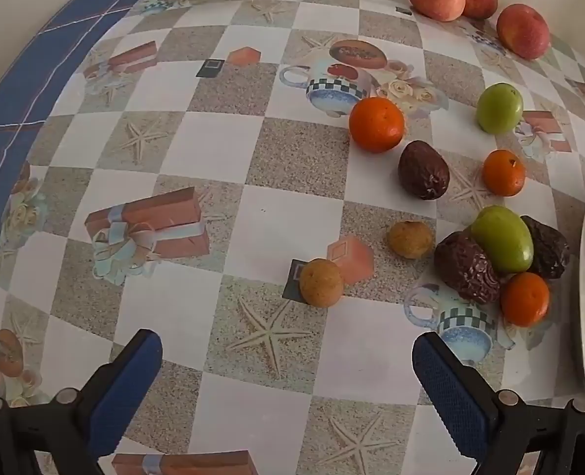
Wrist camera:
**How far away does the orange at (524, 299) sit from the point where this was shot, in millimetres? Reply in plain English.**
148mm or so.

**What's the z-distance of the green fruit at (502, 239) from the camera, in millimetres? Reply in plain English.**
About 157mm.

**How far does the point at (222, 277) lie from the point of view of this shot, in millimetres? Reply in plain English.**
It's about 180mm away.

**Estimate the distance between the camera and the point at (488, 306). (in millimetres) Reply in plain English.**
The camera is 172mm from the point at (488, 306).

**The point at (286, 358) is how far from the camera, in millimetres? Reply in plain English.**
Close to 166mm.

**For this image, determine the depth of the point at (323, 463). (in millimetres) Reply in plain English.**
Roughly 143mm.

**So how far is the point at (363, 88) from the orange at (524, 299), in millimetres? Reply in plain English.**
~201mm

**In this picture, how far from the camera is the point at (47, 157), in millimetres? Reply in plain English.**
It's about 214mm away.

